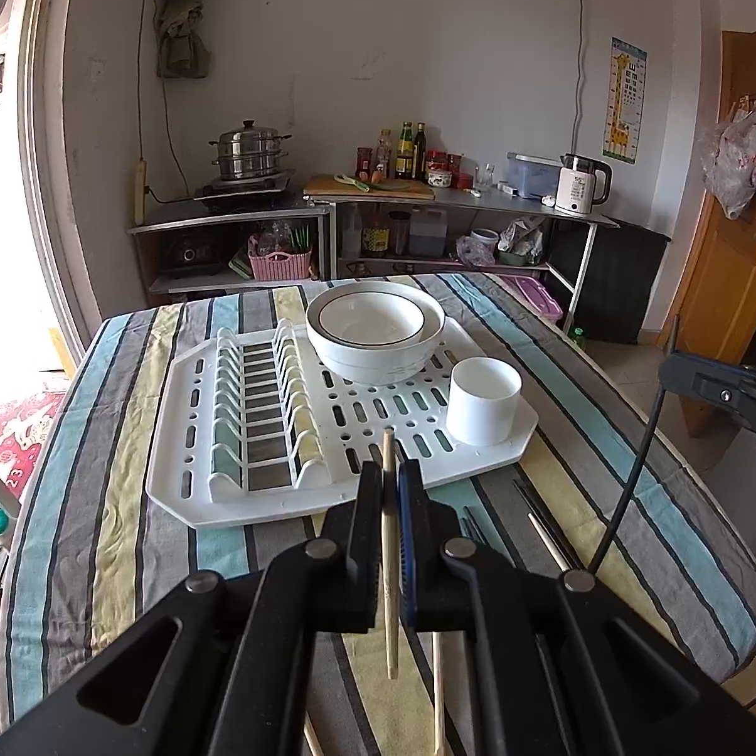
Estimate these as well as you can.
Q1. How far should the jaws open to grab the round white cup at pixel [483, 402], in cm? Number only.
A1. 6.6

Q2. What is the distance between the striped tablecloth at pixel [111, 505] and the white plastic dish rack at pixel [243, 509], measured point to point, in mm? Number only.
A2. 145

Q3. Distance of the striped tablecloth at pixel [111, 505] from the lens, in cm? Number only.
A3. 28.4

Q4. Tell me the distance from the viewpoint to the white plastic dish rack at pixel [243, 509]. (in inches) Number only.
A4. 11.5

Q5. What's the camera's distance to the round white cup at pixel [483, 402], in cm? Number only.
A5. 33.3

